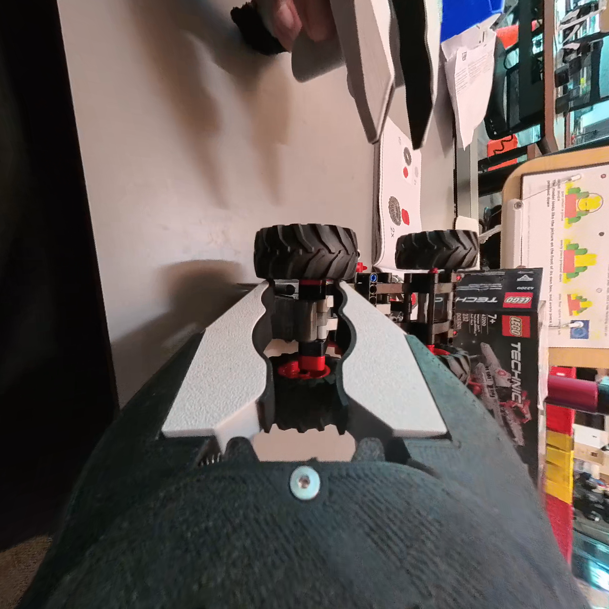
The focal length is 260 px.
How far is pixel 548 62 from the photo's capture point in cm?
123.0

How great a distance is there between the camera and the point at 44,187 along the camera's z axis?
126mm

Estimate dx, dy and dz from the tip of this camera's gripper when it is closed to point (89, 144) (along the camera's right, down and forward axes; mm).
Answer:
(-114, -71, -17)

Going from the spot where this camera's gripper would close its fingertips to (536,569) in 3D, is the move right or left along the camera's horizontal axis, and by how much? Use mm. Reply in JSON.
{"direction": "right", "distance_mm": 39}

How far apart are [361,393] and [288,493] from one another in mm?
32

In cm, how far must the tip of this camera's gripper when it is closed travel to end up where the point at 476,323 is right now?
34.9

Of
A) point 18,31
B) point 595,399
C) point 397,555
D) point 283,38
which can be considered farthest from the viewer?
point 595,399

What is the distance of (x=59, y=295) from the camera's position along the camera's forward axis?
13.2 centimetres

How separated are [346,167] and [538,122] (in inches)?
73.94

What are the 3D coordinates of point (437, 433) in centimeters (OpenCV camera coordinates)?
(3.3, 3.1, 6.2)

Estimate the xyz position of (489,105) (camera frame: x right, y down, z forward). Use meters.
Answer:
(1.290, -1.388, 1.781)

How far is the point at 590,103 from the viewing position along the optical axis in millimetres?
1662

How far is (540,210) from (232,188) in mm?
494

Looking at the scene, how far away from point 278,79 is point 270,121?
0.132 ft

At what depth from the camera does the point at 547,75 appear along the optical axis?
1238 mm

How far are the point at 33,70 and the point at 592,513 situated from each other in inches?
114.24

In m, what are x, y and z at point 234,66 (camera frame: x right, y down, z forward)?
(-0.052, -0.178, 0.191)

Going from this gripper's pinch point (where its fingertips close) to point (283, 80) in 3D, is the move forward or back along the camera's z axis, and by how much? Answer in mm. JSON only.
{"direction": "forward", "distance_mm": 69}

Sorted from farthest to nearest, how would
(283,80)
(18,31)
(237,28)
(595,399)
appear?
1. (595,399)
2. (283,80)
3. (237,28)
4. (18,31)

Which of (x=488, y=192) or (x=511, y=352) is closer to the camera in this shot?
(x=511, y=352)

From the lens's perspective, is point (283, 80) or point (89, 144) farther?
point (283, 80)

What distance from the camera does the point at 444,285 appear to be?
18.0cm

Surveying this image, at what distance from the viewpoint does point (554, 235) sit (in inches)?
16.23

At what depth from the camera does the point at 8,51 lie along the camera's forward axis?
11.6 centimetres

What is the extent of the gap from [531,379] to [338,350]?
36.1cm

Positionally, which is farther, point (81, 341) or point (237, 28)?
point (237, 28)

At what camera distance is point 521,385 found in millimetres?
356
